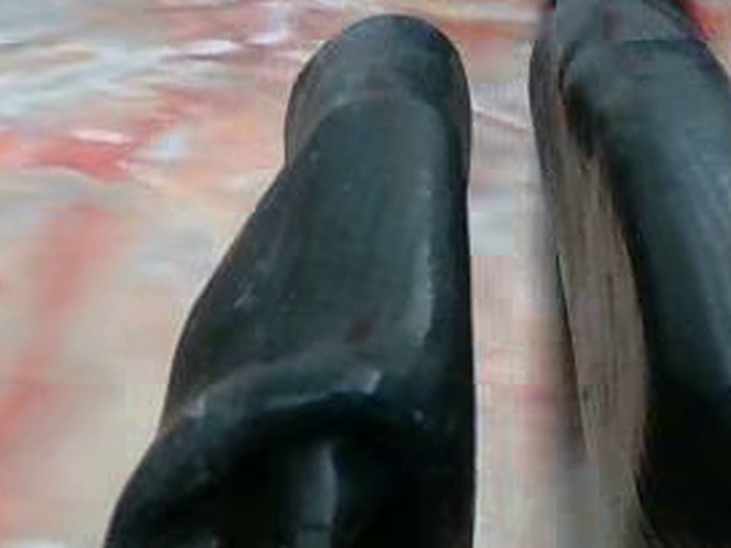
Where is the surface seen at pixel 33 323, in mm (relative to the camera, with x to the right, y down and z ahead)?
(-101, 15, 349)

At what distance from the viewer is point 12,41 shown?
1.880 ft

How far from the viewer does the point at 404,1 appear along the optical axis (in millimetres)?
631

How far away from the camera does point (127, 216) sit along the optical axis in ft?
1.334

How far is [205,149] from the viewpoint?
0.455 m

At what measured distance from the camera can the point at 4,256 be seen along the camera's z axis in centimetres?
38.4

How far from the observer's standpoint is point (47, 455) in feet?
0.970

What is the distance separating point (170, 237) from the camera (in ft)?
1.288

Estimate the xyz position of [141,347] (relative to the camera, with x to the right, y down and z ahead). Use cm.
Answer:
(-6.6, 2.1, 33.6)

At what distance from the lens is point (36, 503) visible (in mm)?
281

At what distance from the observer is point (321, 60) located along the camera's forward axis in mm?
113
